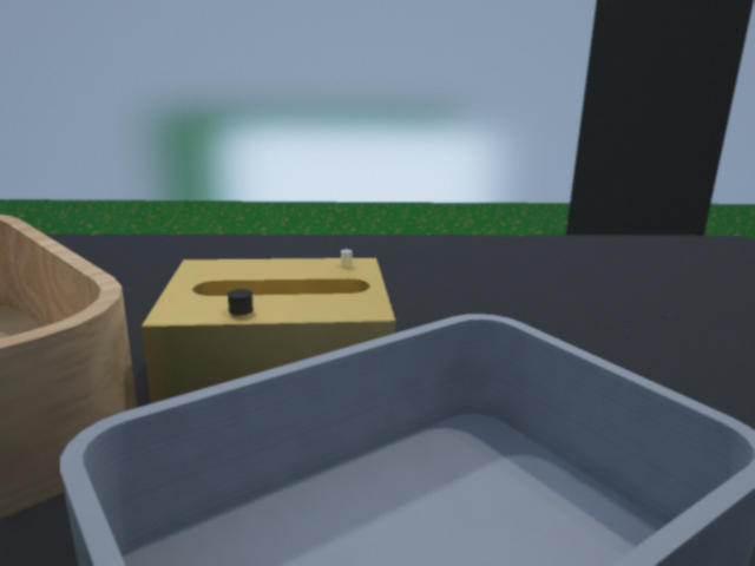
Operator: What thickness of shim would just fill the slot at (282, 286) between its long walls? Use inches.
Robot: ~0.8 in
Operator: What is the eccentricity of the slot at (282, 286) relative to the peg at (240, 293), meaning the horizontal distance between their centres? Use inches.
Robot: ~1.3 in
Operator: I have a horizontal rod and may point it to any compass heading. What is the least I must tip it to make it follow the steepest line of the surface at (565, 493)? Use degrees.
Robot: ~0 deg
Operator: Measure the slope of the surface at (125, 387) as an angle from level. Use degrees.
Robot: ~89 deg
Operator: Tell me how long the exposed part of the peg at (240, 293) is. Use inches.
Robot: ~0.3 in
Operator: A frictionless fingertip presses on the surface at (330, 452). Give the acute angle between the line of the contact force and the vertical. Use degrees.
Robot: ~90 deg
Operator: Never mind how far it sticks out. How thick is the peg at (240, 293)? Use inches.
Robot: ~0.4 in
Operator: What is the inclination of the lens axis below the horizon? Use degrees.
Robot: ~20 deg
